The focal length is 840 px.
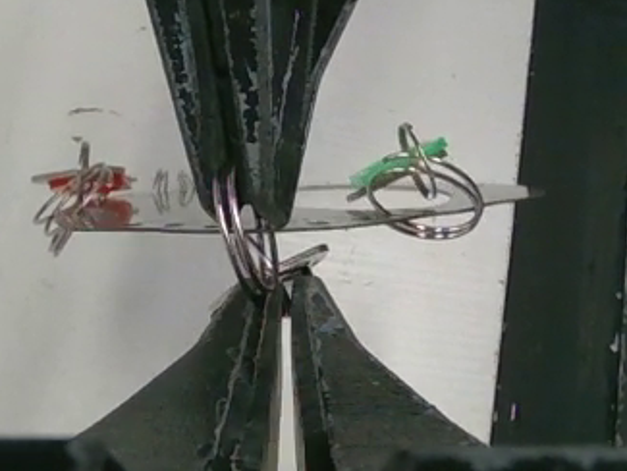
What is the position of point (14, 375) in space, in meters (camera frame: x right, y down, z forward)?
(-0.145, 0.067, 0.405)

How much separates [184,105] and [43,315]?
312 millimetres

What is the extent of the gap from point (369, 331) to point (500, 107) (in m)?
0.143

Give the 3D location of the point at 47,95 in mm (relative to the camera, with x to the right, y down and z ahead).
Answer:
(-143, -75, 442)

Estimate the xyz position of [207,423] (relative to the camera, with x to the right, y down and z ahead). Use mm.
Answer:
(-10, 18, 83)

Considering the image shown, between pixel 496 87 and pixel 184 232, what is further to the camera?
pixel 496 87

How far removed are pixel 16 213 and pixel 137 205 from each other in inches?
2.44

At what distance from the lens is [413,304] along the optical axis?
42.8cm

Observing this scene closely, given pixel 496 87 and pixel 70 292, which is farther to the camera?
pixel 496 87

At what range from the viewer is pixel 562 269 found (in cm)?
43.8

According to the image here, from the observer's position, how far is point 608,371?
0.426m

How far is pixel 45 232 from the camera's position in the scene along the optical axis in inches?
16.68

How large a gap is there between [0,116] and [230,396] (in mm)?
388

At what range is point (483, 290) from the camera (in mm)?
432

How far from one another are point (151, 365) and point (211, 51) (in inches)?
12.15

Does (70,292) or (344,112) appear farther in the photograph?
(344,112)

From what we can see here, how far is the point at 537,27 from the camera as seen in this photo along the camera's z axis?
47.1 cm

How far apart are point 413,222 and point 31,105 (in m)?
0.211

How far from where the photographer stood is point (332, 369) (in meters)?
0.100

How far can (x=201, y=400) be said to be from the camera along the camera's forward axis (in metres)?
0.090

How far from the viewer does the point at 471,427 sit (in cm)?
41.4
